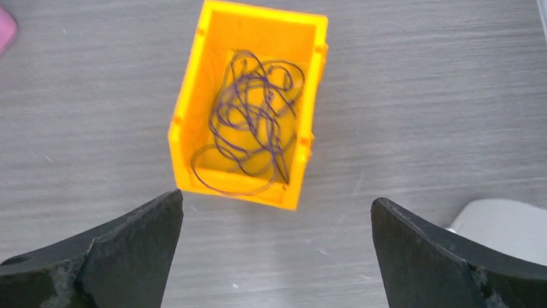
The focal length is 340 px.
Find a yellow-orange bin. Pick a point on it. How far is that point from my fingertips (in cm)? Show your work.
Where the fingertips would meet: pixel (274, 202), depth ≈ 14.9 cm
Yellow-orange bin: pixel (280, 34), depth ≈ 33.6 cm
Ahead = object depth - fingertip depth = 33.6 - 14.9 = 18.7 cm
Right of the fingertips ≈ 0.2 cm
Down from the fingertips ≈ -14.6 cm
Total distance = sqrt(ahead^2 + right^2 + down^2) = sqrt(18.7^2 + 0.2^2 + (-14.6)^2) = 23.7 cm
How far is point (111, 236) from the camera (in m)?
0.093
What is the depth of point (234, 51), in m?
0.376
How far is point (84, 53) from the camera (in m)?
0.396
